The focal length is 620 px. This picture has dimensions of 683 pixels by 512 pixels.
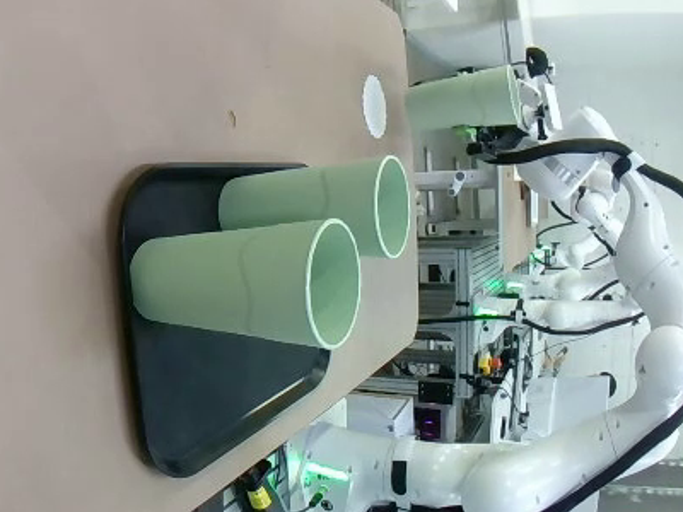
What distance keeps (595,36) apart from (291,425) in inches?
163.61

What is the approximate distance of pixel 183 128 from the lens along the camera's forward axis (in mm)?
510

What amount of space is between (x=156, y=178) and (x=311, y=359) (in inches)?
12.98

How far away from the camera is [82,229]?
0.41 meters

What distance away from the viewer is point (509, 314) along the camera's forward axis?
8.565 ft

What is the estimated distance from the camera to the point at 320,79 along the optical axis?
2.465 ft

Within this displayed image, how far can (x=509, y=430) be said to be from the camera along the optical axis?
2.75m

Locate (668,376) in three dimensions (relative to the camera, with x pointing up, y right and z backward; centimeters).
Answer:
(-16.7, 49.7, -83.5)

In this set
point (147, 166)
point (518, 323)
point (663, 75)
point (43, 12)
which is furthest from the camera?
point (663, 75)

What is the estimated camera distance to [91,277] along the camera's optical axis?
0.41 meters

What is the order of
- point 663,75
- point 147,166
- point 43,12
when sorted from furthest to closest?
point 663,75 → point 147,166 → point 43,12

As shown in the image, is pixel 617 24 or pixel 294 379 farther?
pixel 617 24

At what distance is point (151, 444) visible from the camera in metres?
0.45

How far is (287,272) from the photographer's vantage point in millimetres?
382

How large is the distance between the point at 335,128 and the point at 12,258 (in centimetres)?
51.2

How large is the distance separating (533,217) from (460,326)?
0.78 meters

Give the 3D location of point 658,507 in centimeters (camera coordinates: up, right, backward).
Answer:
(-214.5, 289.4, -472.9)

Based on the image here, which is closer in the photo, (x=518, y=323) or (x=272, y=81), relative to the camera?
(x=272, y=81)

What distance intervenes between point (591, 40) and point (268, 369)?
4226 millimetres

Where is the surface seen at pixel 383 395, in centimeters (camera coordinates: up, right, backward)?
(-57.7, 18.0, -254.5)

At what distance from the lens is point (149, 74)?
46.8 cm

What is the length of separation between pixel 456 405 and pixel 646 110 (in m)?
3.31

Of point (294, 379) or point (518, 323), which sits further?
point (518, 323)
